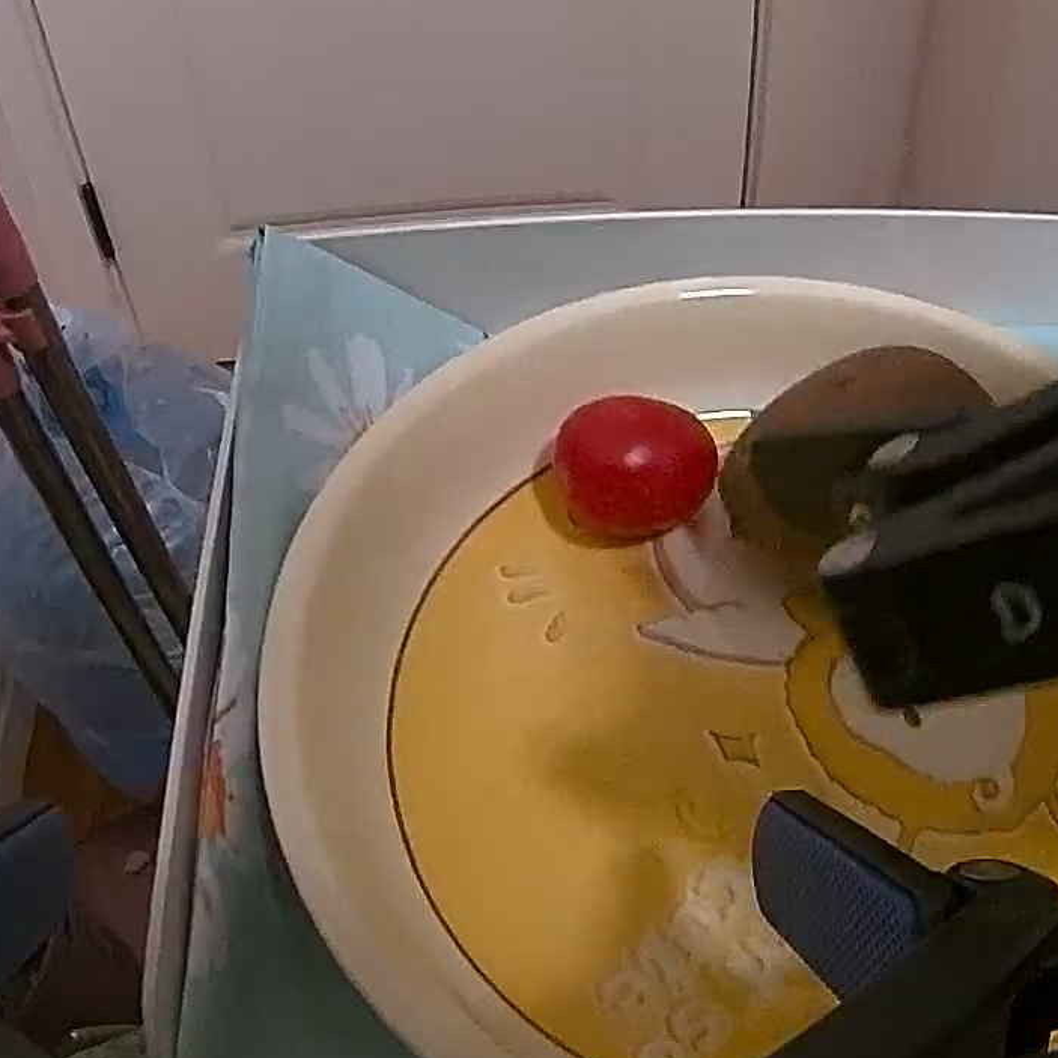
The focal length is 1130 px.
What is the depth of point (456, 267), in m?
0.274
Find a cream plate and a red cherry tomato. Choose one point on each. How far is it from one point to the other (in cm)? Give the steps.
Cream plate: pixel (527, 739), depth: about 21.6 cm
Red cherry tomato: pixel (635, 461), depth: about 22.8 cm
Gap across the image: about 6.0 cm
Depth gap = 22.8 - 21.6 = 1.2 cm
Straight-line distance = sqrt(gap across the image^2 + depth gap^2) = sqrt(6.0^2 + 1.2^2) = 6.1 cm
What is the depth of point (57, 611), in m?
0.889
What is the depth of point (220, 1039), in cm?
16.4
